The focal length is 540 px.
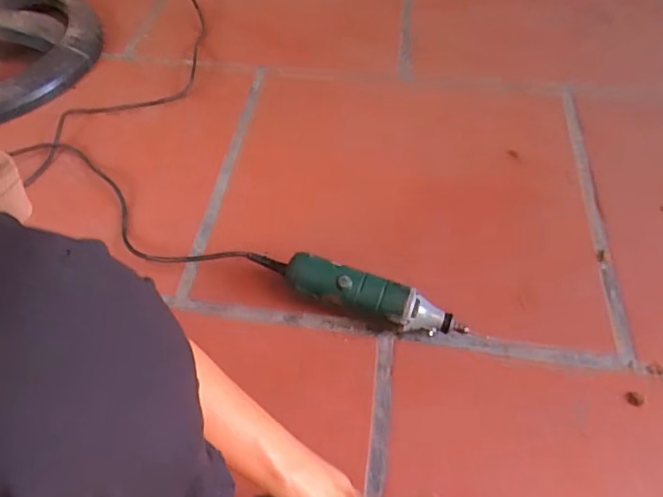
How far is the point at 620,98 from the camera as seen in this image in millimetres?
973

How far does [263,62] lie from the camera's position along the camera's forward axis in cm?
100.9

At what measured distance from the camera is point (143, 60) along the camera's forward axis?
3.396ft

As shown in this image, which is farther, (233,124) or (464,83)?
(464,83)

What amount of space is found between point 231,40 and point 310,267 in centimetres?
57.6

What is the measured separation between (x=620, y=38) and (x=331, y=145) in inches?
22.86

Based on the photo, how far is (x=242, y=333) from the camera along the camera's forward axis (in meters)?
0.614

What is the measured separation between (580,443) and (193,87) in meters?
0.815

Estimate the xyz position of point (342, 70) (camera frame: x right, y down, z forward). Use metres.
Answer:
(0.017, -0.327, 0.999)

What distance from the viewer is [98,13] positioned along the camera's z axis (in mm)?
1055

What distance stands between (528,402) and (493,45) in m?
0.681

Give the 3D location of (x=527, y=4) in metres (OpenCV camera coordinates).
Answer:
(0.387, -0.490, 1.134)

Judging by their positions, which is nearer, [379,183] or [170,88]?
[379,183]

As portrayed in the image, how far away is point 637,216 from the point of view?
884 mm

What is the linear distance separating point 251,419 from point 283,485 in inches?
1.83

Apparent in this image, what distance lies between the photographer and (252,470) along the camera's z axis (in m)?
0.351

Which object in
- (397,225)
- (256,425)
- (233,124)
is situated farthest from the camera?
(233,124)

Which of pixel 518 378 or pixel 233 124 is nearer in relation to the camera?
pixel 518 378

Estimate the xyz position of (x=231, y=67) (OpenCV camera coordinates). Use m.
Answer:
(-0.195, -0.350, 1.025)

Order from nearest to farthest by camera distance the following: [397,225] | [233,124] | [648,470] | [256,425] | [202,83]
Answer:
[256,425]
[648,470]
[397,225]
[233,124]
[202,83]

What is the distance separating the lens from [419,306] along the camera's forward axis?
2.018ft

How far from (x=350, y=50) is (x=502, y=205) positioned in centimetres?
47.0

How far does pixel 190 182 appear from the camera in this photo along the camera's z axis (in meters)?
0.807
